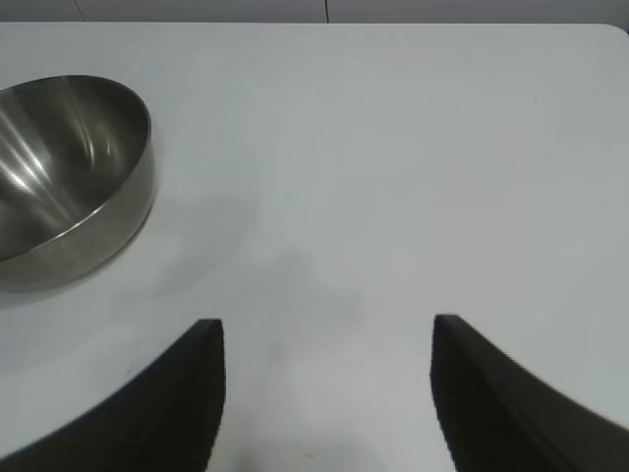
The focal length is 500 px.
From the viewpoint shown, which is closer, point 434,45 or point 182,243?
point 182,243

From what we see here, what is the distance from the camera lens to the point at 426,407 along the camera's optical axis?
11.05 inches

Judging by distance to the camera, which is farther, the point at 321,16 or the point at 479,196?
the point at 321,16

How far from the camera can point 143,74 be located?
53.5 centimetres

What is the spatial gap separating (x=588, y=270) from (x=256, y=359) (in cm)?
22.4

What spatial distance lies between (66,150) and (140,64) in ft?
0.543

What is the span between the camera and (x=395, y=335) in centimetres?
31.1

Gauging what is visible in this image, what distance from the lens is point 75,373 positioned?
307 mm

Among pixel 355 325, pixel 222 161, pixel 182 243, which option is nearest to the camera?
pixel 355 325

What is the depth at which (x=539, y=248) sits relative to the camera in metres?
0.351

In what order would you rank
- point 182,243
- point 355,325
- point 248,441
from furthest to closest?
1. point 182,243
2. point 355,325
3. point 248,441

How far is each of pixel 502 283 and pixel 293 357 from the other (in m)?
0.145

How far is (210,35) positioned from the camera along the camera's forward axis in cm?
58.5

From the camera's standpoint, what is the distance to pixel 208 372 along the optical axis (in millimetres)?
106

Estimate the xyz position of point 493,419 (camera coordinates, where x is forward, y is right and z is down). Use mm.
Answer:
(85, 29, 32)

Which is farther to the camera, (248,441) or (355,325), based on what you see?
(355,325)

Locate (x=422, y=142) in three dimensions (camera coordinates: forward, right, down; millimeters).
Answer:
(435, 90, -72)

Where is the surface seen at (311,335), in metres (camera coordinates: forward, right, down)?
(0.314, -0.004, 0.069)

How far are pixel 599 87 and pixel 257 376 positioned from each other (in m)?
0.408

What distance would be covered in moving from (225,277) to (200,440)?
9.85 inches

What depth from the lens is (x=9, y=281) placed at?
300mm

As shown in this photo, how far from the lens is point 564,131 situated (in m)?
0.433

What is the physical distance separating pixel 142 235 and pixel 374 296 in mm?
180
